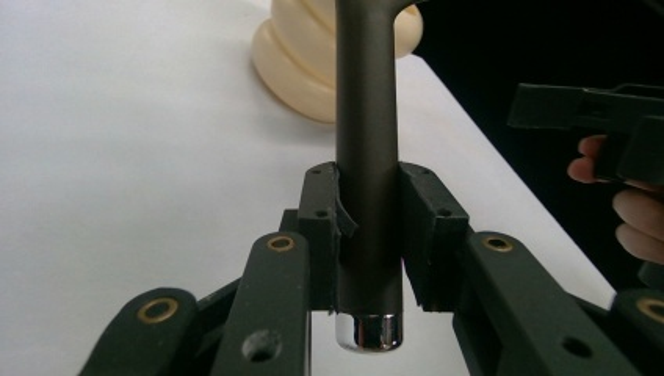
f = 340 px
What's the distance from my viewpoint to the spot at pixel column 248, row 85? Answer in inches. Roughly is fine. 10 in
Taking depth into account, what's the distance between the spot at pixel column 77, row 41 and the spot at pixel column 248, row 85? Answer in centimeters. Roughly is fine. 10 cm
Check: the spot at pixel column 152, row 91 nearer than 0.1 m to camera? No
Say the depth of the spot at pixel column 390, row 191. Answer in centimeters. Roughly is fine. 9 cm
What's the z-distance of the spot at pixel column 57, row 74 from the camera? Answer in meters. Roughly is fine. 0.16 m
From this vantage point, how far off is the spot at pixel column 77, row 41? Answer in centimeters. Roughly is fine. 18 cm
